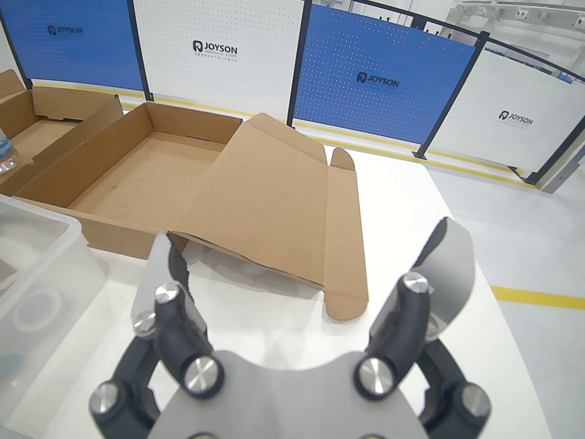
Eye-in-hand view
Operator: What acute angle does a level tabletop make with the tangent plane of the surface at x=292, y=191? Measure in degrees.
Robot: 17
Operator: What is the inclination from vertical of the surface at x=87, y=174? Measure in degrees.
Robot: 5
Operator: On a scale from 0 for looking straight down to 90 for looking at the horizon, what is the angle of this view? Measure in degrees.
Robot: 44
